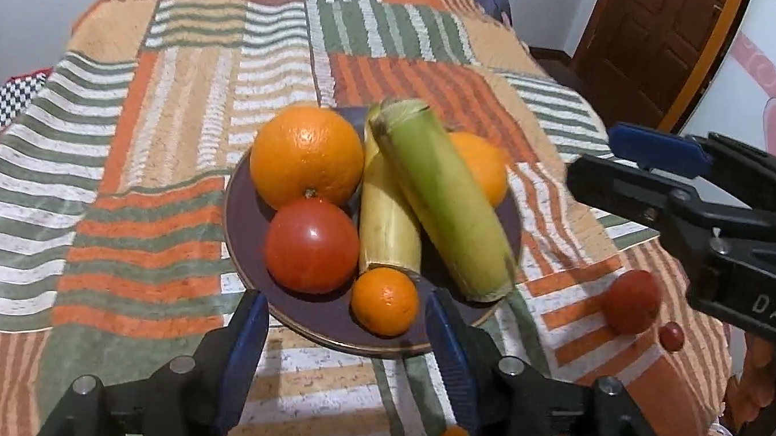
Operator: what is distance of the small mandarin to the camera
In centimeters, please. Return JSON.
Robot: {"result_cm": 16.3}
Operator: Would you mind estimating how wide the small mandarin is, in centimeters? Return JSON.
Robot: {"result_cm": 3.5}
